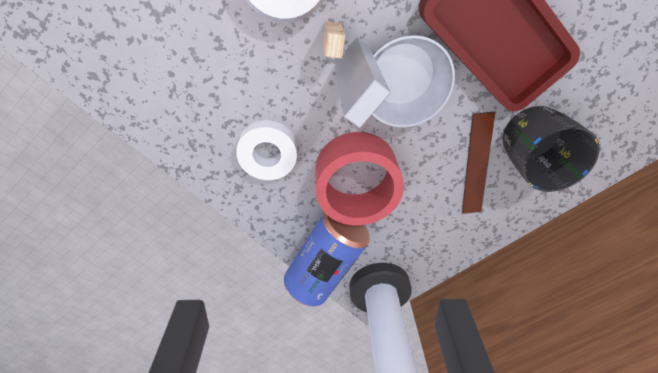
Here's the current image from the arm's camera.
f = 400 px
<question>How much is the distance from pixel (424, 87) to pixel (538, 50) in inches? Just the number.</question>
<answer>5</answer>
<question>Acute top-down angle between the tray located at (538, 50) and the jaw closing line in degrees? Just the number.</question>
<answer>41</answer>
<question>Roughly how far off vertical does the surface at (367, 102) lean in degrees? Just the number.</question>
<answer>90</answer>
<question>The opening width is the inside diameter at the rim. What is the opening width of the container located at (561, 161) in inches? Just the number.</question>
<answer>3</answer>
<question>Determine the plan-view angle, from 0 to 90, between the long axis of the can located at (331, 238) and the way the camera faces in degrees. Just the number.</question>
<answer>32</answer>
